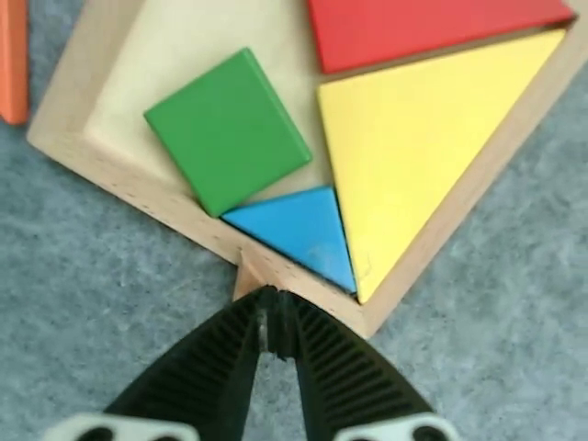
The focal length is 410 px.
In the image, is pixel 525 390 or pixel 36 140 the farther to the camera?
pixel 525 390

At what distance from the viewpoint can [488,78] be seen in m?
0.114

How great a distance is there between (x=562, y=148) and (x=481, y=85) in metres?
0.036

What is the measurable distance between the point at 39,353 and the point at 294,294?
9.6 cm

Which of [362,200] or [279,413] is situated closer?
[362,200]

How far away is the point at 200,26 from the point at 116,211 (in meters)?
0.062

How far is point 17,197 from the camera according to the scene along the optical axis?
0.129m

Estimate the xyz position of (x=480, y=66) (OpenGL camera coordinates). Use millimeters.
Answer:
(47, 42, -113)

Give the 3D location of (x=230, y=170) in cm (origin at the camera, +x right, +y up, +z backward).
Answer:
(-2.2, 1.4, -11.8)

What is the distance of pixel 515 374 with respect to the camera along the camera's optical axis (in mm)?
149

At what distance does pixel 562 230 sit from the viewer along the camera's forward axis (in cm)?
13.4

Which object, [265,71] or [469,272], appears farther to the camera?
[469,272]

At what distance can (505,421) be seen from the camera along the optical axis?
0.507 ft

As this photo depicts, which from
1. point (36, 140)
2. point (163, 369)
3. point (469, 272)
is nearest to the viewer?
point (163, 369)

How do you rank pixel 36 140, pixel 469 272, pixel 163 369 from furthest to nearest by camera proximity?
1. pixel 469 272
2. pixel 36 140
3. pixel 163 369

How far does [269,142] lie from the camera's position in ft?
0.381

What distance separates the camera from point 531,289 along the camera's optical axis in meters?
0.140

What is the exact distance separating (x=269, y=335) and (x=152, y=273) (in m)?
0.051

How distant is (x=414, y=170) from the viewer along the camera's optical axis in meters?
0.120

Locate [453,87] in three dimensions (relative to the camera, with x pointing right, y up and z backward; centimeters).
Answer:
(4.1, 3.7, -11.4)

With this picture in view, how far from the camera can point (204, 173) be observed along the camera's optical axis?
119 millimetres

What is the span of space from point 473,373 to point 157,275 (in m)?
0.115
